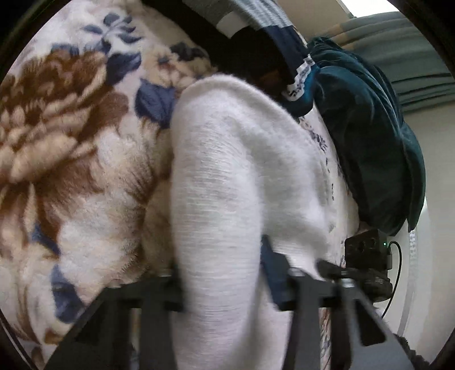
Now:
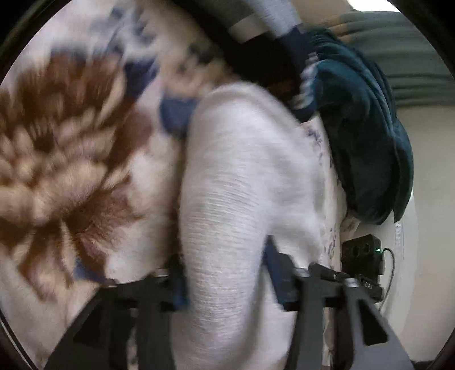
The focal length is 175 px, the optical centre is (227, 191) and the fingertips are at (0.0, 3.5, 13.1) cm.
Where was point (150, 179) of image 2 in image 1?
[115, 154]
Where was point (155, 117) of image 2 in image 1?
[130, 101]
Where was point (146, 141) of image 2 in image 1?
[117, 121]
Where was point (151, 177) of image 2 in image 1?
[116, 153]
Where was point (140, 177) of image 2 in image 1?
[105, 151]
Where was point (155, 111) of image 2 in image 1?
[131, 96]
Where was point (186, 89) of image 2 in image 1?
[165, 80]
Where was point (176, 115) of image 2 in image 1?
[152, 102]
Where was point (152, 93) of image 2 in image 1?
[130, 82]
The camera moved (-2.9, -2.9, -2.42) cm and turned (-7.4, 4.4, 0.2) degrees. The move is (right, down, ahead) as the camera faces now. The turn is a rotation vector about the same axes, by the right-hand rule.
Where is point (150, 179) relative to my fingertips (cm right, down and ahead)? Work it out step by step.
In image 1: (115, 154)
Lens distortion: too large to triangulate
Depth by eye ≈ 11.7 cm
Right of the camera ≈ -5.5 cm
Down from the camera ≈ -0.9 cm
From the fingertips = (right, down, depth) - fingertips = (-5.5, -0.9, 11.7) - (0.0, 3.5, 13.1) = (-5.5, -4.4, -1.4) cm
Between the fingers? no
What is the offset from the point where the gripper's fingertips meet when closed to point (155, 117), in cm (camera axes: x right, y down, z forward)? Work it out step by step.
In image 1: (130, 101)
Lens distortion: too large to triangulate
Depth by eye ≈ 12.0 cm
Right of the camera ≈ -5.6 cm
Down from the camera ≈ -5.8 cm
From the fingertips = (right, down, depth) - fingertips = (-5.6, -5.8, 12.0) - (0.0, 3.5, 13.1) = (-5.6, -9.3, -1.1) cm
Between the fingers? no
